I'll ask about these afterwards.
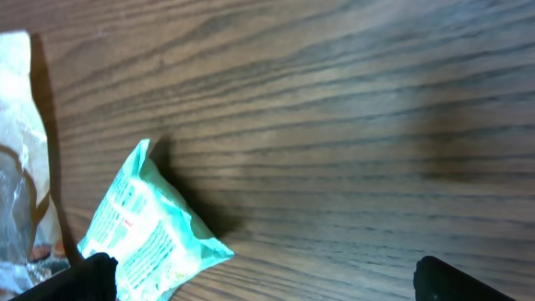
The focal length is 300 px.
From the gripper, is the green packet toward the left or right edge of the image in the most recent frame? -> left
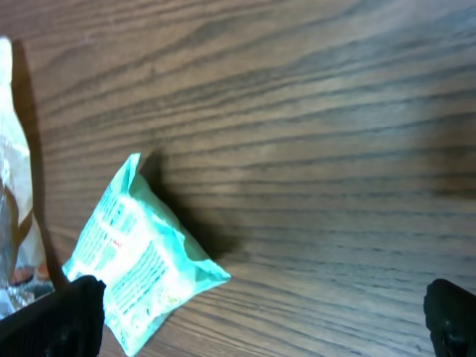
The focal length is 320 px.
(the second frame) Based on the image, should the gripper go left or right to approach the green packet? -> left
